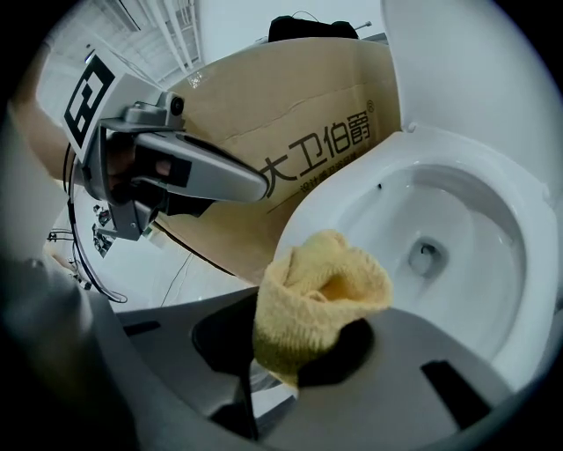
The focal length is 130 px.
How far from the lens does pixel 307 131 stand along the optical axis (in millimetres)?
239

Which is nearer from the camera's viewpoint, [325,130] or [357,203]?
[357,203]

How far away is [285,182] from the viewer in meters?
0.282

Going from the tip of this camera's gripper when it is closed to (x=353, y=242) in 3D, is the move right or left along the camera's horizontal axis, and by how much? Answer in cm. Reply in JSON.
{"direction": "right", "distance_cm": 13.1}

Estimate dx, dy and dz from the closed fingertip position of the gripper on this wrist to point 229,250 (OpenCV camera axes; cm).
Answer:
(-13.4, 1.9, 21.3)

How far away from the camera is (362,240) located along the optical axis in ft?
0.750

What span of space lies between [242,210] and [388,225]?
313mm

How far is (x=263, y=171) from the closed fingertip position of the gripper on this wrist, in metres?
0.213

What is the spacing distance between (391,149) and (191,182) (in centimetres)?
29.5

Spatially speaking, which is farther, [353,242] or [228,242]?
[228,242]

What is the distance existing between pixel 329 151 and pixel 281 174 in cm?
13.1

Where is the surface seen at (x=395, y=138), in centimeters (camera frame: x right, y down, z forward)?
(21.8, -16.5, 19.0)

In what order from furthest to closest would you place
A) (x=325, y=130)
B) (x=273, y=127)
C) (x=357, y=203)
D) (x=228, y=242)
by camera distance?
1. (x=228, y=242)
2. (x=325, y=130)
3. (x=273, y=127)
4. (x=357, y=203)

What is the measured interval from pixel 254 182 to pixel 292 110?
8.19 inches

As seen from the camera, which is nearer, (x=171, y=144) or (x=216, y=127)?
(x=171, y=144)

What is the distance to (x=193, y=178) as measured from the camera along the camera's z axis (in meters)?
0.076

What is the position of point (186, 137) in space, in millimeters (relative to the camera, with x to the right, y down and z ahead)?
(-88, -76, 91)

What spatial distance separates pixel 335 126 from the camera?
9.91 inches

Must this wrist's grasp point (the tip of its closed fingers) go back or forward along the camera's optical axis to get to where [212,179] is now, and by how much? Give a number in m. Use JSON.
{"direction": "back", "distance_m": 0.022}

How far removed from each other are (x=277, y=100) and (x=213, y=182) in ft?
0.705

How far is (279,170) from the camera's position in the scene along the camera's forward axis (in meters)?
0.262

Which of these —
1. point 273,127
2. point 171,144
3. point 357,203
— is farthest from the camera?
point 273,127

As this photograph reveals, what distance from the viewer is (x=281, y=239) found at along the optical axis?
16.1 centimetres

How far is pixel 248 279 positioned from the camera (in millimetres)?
417

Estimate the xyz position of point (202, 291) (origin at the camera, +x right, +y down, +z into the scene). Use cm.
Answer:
(-56.6, 47.7, 77.7)

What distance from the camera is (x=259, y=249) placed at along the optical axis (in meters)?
0.355

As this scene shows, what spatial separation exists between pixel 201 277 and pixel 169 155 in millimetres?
1058
